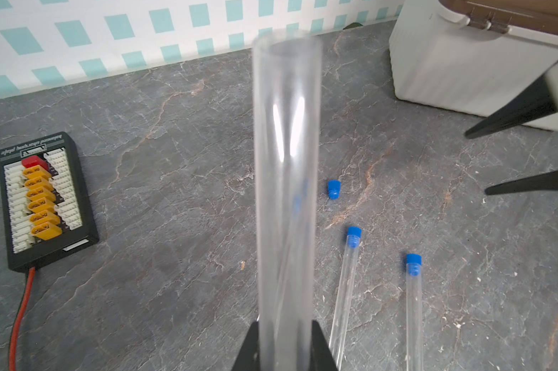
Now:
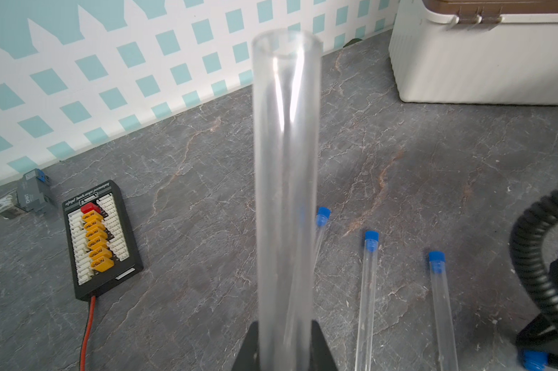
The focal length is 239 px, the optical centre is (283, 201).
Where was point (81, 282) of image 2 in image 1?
[17, 249]
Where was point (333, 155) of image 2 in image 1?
[323, 142]
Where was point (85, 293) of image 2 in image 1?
[21, 263]
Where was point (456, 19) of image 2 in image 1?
[467, 20]
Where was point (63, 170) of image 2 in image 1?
[1, 110]
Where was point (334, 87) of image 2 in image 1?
[331, 69]
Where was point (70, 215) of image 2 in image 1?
[7, 167]
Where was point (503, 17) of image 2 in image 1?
[510, 28]
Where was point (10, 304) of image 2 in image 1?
out of view
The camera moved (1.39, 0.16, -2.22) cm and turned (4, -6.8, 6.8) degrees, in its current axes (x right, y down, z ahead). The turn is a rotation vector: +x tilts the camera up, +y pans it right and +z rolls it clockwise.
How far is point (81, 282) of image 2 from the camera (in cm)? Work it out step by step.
Same point in image 1: (17, 249)
Lens distortion: small
Without the rotation = (17, 249) rotated by (-4, 6.8, -6.8) degrees = (76, 287)
Shift in x = 76 − 81 = -5 px, too small to triangulate
Estimated depth ≈ 27.0 cm
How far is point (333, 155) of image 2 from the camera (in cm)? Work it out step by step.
Same point in image 1: (323, 142)
Lens distortion: small
Without the rotation = (323, 142) rotated by (-4, 6.8, -6.8) degrees = (346, 152)
Shift in x = 346 − 333 = 13 px
Pixels from centre = 346 − 283 = 63 px
Depth = (focal length × move right − pixels from centre × move ahead) / shift = (239 × 1.39 − 63 × (-2.22)) / 13 = (332.21 − (-139.86)) / 13 = 472.07 / 13 = 36.3 cm
